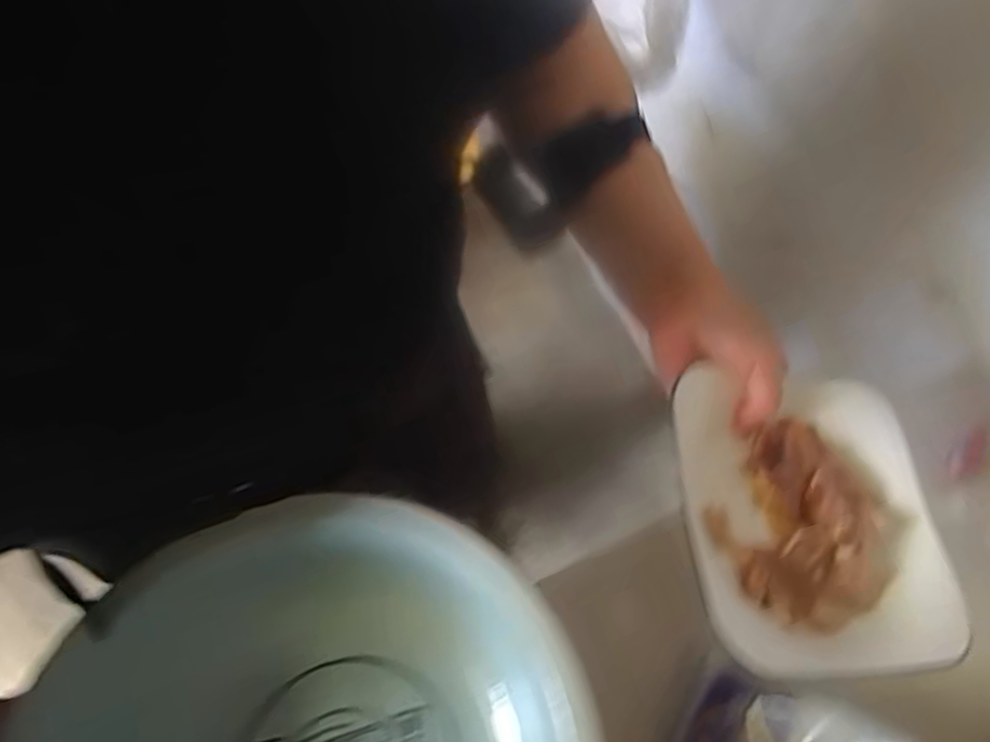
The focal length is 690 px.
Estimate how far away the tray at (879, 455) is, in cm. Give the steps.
Edges: (816, 380), (816, 681)
Actual span ~ 16.9 cm
Span in pixels = 681 - 380 = 301 px
Distance = focal length * actual span / span in pixels = 690 * 16.9 / 301 = 38.7 cm
